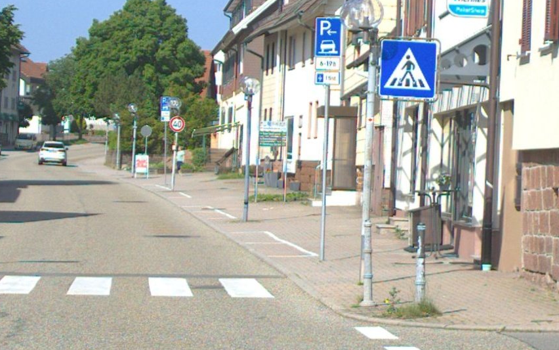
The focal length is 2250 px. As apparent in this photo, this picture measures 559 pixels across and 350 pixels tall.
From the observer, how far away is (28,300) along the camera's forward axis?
82.7 feet

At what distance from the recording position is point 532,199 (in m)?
31.5

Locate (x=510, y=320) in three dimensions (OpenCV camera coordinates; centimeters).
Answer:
(226, 141, 2203)

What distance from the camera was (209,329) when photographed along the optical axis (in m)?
21.0

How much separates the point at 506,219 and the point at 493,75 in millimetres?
2986

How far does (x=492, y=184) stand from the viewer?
3488 centimetres

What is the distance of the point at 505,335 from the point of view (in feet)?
66.7

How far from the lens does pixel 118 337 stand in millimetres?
20120

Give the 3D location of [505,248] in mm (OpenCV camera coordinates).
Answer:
(3222, 1045, 32024)

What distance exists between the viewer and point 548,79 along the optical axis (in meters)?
29.2

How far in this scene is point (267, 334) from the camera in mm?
20473

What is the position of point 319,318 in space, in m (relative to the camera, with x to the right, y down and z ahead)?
(0.41, 1.47, 23.20)

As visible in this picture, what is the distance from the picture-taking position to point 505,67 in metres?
32.4
